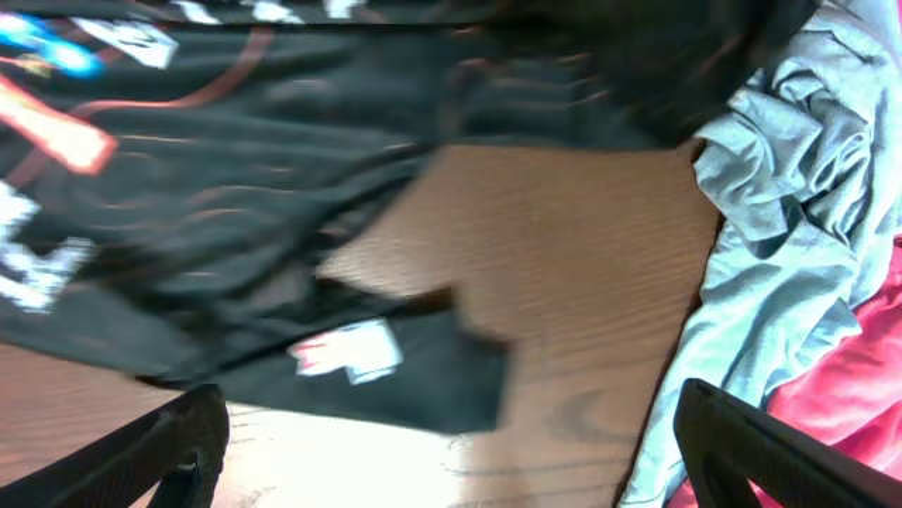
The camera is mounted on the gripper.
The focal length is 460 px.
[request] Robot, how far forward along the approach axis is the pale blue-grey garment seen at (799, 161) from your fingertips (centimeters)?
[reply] 18.9 centimeters.
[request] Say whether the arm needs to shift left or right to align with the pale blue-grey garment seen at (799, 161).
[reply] Right.
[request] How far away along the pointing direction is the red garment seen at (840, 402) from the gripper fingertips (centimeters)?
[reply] 16.1 centimeters.
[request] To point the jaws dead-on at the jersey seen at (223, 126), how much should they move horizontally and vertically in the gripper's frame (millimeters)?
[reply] Left 129 millimeters; up 28 millimeters.
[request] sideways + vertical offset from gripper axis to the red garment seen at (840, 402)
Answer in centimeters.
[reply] Right 25.9 centimeters; down 14.4 centimeters.
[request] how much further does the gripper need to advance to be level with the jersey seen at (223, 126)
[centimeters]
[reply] 19.5 centimeters.
